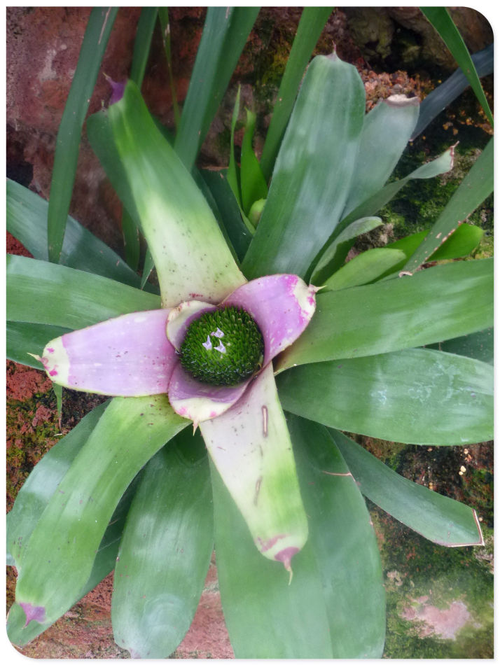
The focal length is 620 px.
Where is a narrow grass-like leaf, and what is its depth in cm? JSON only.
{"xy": [139, 76], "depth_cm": 46.8}
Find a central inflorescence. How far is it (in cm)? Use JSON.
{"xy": [223, 347], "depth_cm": 40.1}
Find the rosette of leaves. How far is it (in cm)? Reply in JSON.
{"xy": [318, 388], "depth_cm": 40.0}
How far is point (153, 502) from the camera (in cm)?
44.2
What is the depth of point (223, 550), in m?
0.41
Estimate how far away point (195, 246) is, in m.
0.41
